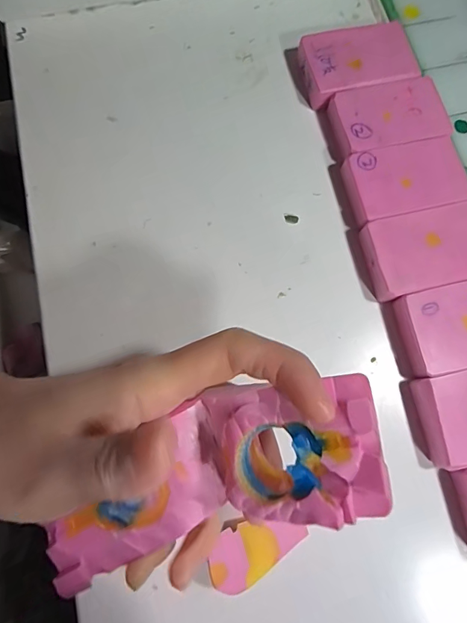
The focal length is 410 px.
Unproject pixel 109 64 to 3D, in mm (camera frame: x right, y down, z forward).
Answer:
(-83, -166, 264)

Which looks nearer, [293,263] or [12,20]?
[293,263]

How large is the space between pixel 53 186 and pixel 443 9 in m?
0.290

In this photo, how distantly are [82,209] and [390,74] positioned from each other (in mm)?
209

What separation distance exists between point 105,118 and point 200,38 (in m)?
0.089

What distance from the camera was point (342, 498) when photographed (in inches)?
5.43

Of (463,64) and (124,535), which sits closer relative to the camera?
(124,535)

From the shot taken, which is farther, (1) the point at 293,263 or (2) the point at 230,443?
(1) the point at 293,263

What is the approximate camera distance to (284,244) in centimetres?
24.0

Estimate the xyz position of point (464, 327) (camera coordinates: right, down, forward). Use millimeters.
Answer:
(123, 8, 213)

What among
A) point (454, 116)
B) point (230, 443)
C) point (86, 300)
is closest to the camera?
point (230, 443)

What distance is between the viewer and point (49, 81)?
260mm

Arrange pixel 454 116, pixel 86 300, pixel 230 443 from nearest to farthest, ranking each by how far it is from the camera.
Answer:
pixel 230 443 → pixel 86 300 → pixel 454 116

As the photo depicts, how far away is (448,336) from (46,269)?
8.75 inches

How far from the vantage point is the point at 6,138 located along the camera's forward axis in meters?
0.320

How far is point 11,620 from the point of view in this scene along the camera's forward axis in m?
0.277

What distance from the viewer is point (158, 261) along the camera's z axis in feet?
0.775

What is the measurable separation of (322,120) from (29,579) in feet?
1.136

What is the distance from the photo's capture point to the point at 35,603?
0.280m

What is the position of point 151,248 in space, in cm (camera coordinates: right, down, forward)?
(-4.7, -3.7, 23.8)

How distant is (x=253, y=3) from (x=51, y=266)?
0.747 feet

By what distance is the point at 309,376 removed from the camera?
0.441 feet

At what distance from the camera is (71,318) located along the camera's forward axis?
22.2 centimetres
